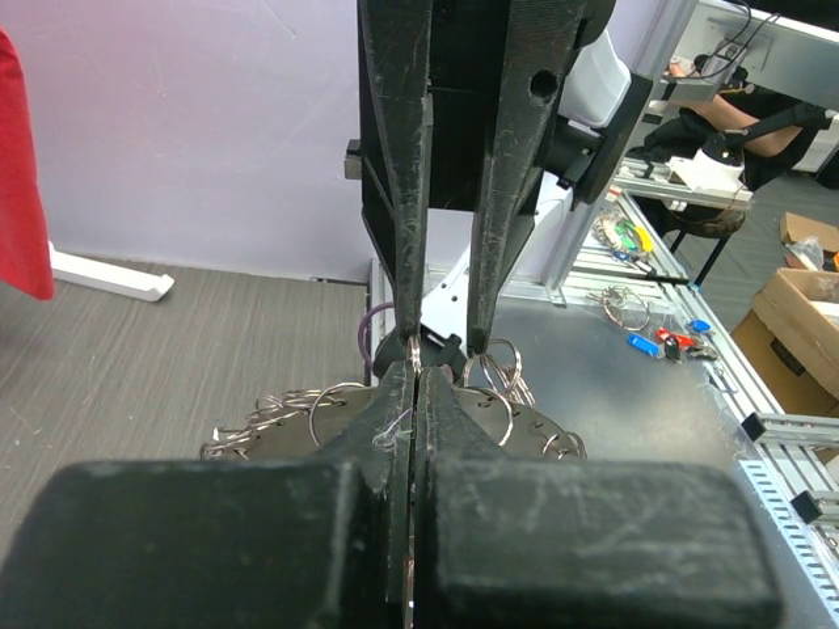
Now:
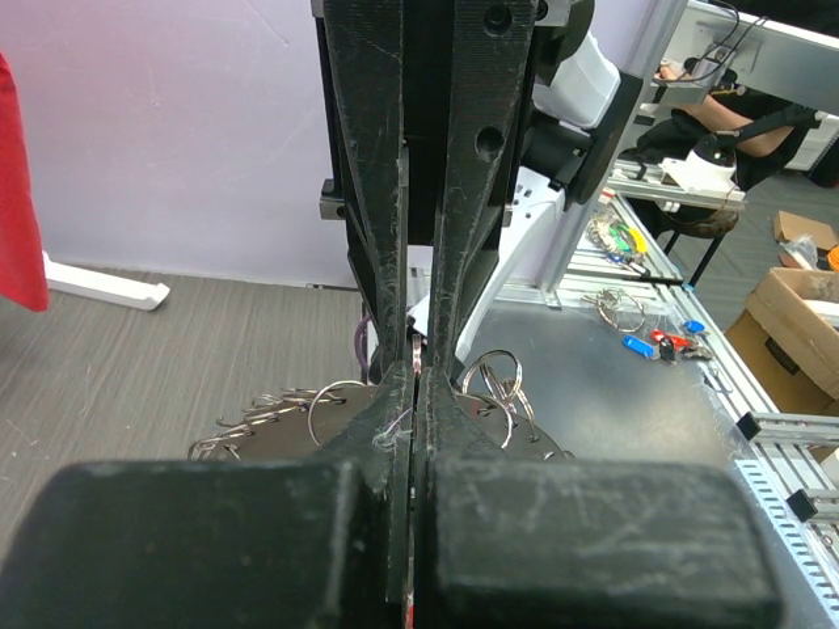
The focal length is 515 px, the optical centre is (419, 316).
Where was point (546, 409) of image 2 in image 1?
[549, 406]
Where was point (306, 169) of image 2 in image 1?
[313, 159]
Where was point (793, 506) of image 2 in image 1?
[798, 507]
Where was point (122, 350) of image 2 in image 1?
[126, 341]
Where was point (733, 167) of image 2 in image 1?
[741, 166]
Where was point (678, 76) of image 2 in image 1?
[687, 74]
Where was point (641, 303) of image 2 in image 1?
[647, 301]
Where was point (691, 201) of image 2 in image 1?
[698, 200]
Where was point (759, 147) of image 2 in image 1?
[767, 147]
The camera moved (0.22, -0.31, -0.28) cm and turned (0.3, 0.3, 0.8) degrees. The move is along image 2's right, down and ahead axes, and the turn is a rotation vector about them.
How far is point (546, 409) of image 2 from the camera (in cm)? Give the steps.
Same point in image 1: (549, 406)
Lens distortion: small
With the camera's turn undone = (549, 406) rotated by (-0.3, -0.3, -0.8) degrees = (548, 407)
Disparity in x = 548 − 546 = 2 px, too small to triangulate
Depth ≈ 65.0 cm
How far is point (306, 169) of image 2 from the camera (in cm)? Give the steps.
Same point in image 1: (313, 159)
Lens distortion: small
With the camera's turn undone = (313, 159) rotated by (-0.3, -0.3, -0.8) degrees = (308, 163)
Disparity in y = 163 − 169 = -6 px, too small to triangulate
Depth ≈ 69.5 cm
